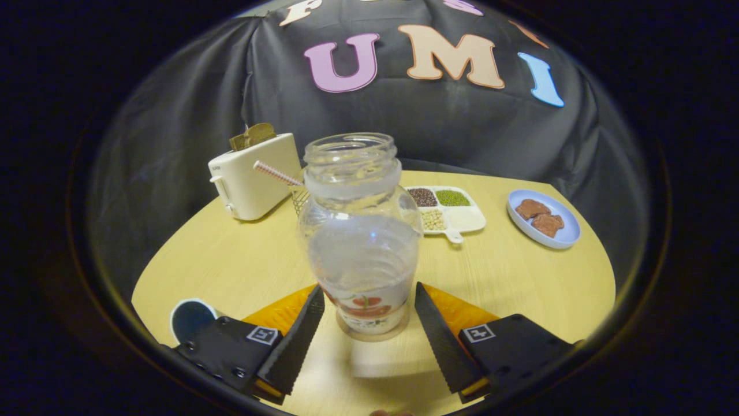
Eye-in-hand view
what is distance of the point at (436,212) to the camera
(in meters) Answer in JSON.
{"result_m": 0.333}
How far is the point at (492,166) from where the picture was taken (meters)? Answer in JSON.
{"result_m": 0.577}
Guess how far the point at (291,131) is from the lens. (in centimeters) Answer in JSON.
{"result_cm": 70.2}
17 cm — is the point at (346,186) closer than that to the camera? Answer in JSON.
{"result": true}
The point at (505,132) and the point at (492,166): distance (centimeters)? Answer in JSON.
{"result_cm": 15.9}
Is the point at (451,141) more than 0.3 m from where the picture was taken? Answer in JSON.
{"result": true}
